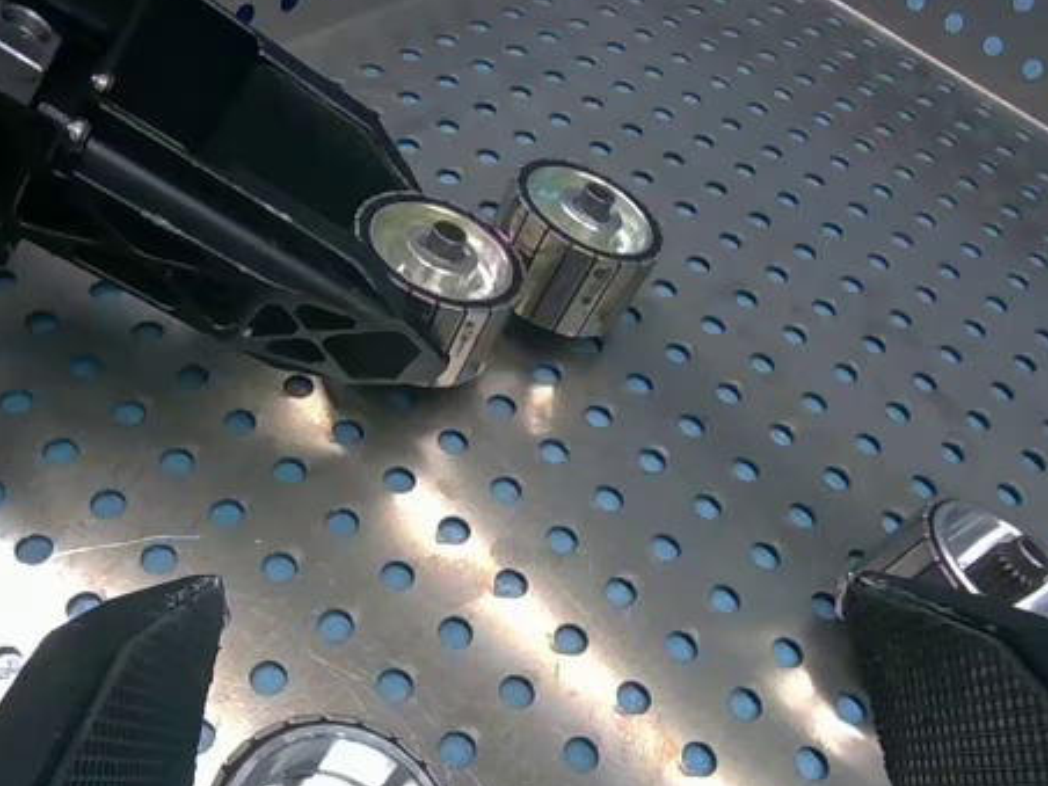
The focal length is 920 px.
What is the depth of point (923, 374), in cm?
24.6
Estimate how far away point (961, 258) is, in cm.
28.0
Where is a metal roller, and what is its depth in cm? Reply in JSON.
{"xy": [587, 244], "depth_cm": 19.8}
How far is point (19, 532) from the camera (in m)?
0.166
